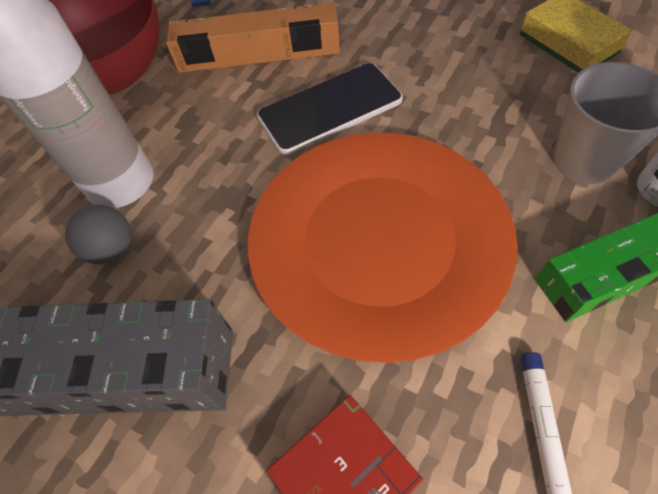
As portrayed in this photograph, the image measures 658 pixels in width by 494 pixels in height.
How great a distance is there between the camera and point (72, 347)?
341 mm

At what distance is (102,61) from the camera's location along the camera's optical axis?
501 mm

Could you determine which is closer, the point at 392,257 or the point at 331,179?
the point at 392,257

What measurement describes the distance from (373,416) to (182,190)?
11.93 inches

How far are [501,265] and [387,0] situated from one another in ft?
1.411

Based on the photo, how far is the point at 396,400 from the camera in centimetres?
37.6

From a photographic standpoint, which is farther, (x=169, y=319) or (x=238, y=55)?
(x=238, y=55)

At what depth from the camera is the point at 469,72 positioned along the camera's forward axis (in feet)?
1.841

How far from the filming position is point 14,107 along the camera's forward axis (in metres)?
0.375

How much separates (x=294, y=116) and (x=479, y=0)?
32.0cm

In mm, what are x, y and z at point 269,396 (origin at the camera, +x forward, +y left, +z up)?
(384, 49, -123)

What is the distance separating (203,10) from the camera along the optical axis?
2.170ft

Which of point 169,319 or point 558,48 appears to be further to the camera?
point 558,48

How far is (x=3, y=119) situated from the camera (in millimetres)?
575

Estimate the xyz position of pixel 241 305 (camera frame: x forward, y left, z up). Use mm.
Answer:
(428, 80, -53)

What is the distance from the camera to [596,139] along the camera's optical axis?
0.409 m

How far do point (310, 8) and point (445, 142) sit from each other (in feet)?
0.792
